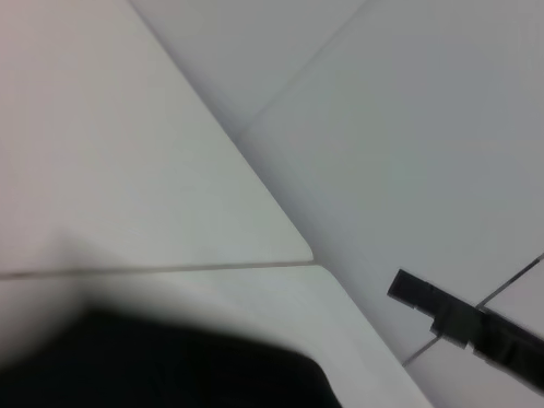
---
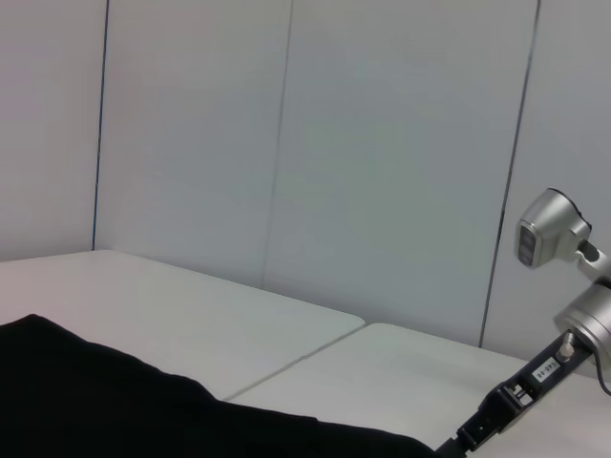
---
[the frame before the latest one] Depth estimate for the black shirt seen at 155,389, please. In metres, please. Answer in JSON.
{"estimate_m": 0.433}
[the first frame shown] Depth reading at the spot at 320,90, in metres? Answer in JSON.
{"estimate_m": 0.881}
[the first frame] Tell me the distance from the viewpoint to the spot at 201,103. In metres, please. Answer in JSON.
{"estimate_m": 0.930}
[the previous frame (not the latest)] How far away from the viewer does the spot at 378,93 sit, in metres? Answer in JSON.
{"estimate_m": 0.845}
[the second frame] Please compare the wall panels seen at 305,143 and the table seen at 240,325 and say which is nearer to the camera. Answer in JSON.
{"estimate": "table"}
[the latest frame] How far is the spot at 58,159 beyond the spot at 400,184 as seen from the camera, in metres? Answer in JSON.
{"estimate_m": 0.178}
